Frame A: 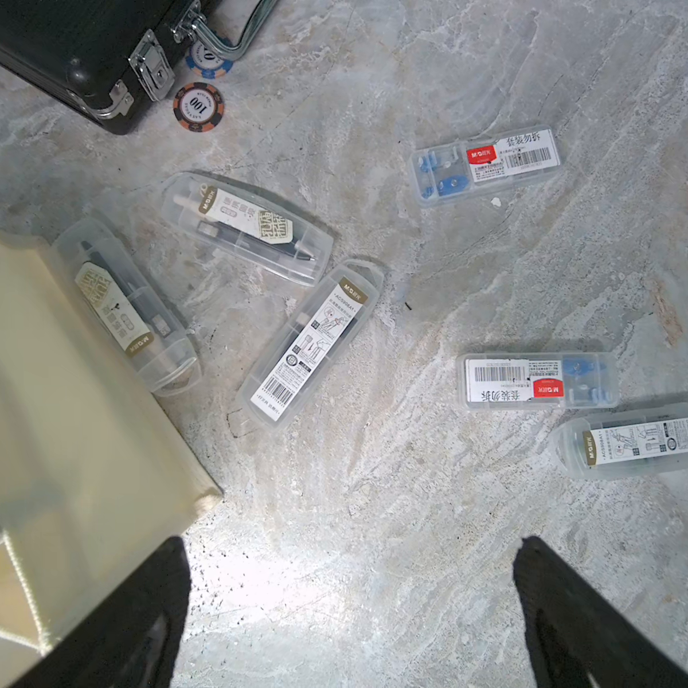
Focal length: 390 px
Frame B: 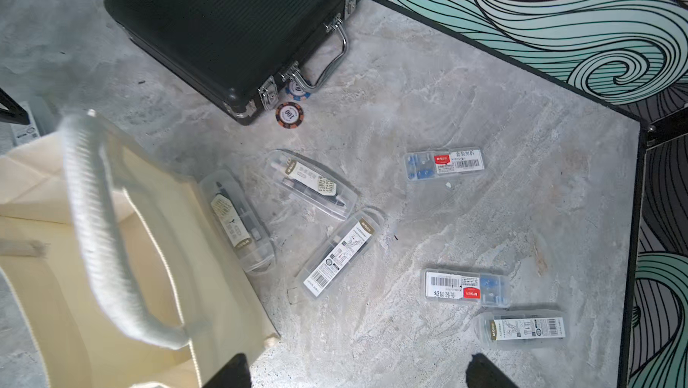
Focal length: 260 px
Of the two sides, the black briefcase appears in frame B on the left.
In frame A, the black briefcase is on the left.
